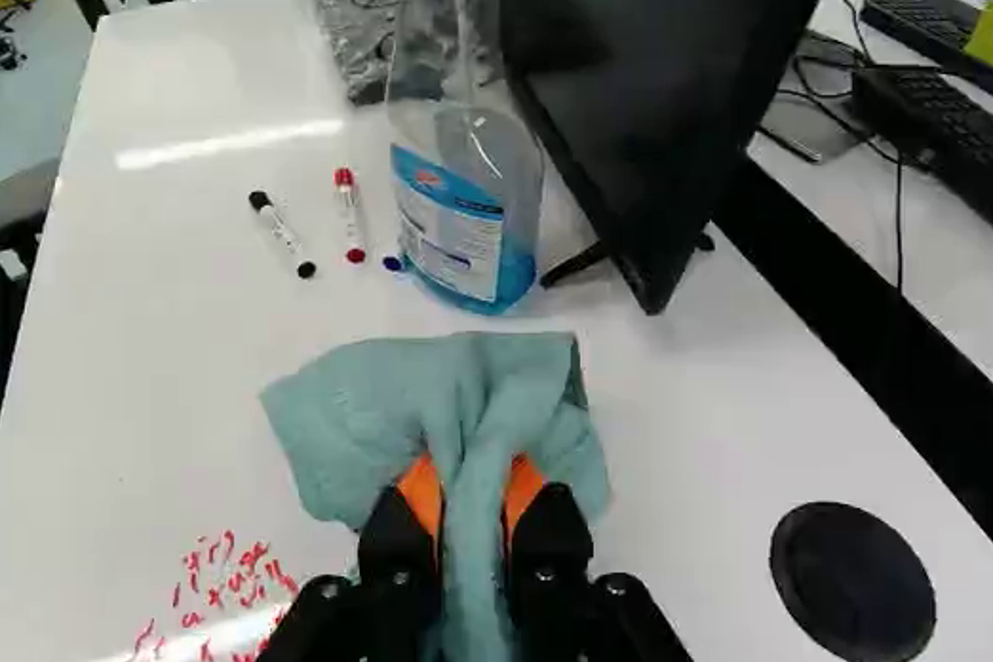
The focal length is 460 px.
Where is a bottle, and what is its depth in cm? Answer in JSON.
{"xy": [465, 155], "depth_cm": 26.2}
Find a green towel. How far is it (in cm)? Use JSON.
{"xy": [478, 398], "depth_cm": 16.1}
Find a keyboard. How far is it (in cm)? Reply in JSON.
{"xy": [934, 27], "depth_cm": 54.1}
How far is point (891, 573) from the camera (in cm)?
25.7
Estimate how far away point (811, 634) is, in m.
0.244
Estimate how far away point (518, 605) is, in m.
0.120
